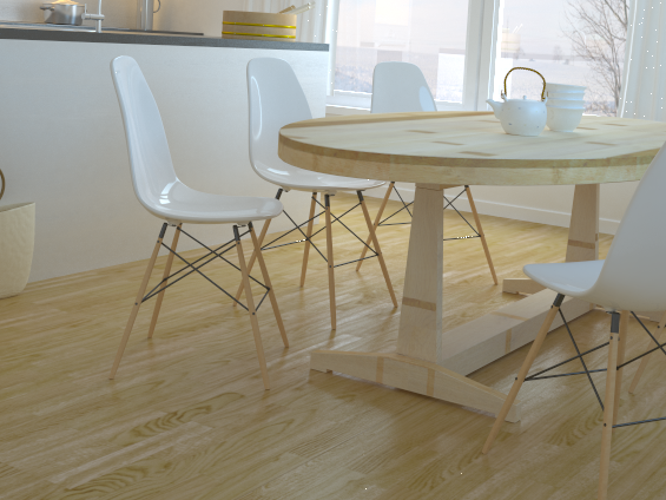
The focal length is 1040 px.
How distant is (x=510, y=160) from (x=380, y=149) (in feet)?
1.06

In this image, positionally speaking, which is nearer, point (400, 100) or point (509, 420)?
point (509, 420)

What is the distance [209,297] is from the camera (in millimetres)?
3974

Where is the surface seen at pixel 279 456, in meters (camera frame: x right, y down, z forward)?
(-0.12, 0.48, 2.58)

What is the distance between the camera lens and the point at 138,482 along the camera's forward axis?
2411 millimetres

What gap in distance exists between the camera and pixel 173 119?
4535mm

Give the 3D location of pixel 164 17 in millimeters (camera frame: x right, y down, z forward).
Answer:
(-1204, -1652, 7386)

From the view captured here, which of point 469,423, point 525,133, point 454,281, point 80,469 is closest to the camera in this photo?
point 80,469

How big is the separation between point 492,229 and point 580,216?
1.66 metres

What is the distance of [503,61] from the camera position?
602 centimetres

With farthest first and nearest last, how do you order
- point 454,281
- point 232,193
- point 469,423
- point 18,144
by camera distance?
point 232,193 > point 454,281 > point 18,144 > point 469,423

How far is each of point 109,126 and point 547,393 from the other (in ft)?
6.95

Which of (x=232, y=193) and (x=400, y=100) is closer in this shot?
(x=400, y=100)

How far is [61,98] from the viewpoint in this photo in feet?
13.2

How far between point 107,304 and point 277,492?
5.30ft

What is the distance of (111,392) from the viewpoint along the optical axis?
9.71ft

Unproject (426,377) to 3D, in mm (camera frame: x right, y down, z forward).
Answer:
(262, 354, 2984)

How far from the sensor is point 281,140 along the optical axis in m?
2.81

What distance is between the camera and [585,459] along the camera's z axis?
2.63 metres

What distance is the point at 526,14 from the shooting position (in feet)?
19.3

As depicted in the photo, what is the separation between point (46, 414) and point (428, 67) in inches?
160

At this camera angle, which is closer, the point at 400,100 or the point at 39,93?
the point at 39,93

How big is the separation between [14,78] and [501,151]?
2.00 m
